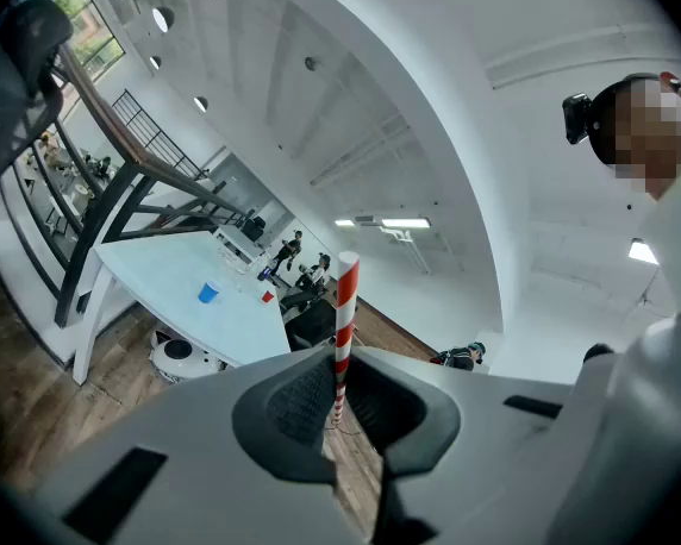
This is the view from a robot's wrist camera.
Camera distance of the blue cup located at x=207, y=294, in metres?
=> 0.600 m
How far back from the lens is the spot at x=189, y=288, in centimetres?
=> 59.9 cm
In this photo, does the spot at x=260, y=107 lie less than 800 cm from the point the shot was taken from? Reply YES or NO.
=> YES
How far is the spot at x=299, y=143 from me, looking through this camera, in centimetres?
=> 461.0 cm
